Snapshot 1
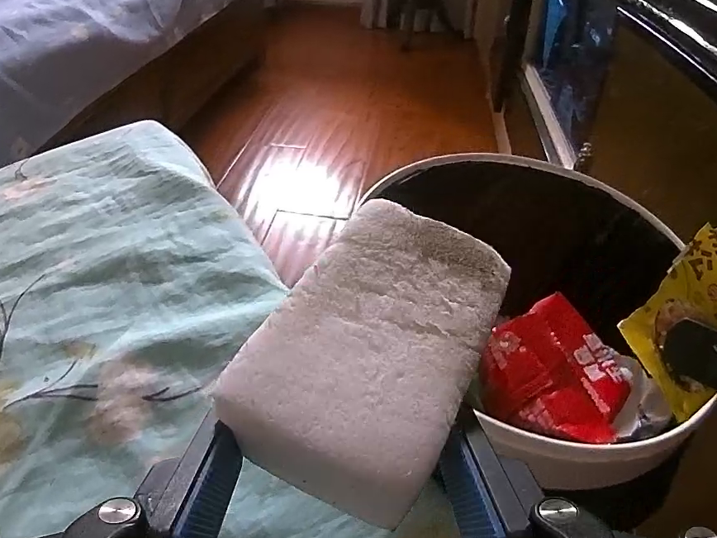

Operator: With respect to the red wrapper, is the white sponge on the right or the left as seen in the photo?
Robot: left
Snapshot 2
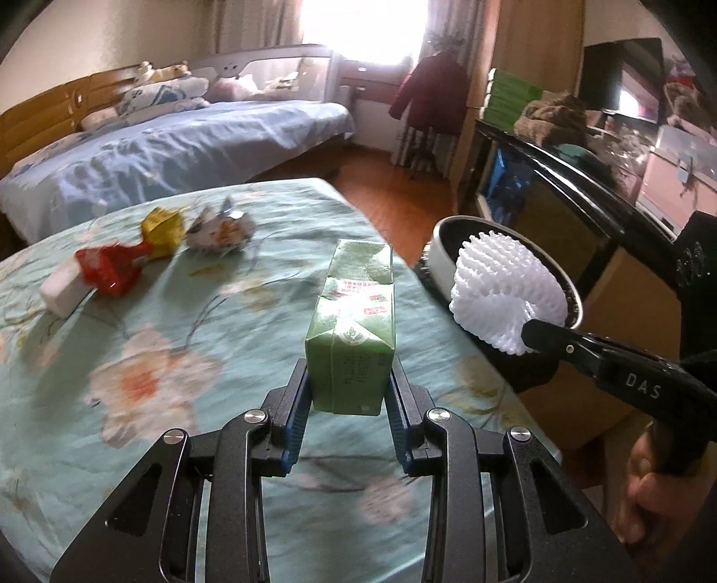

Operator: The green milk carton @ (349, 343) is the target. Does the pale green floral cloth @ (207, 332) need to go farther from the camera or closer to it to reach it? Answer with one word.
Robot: closer
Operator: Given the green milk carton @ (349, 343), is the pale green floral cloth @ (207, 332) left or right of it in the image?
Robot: left
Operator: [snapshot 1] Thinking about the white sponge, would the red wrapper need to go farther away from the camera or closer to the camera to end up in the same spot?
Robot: closer
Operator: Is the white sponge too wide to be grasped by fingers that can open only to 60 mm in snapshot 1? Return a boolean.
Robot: False
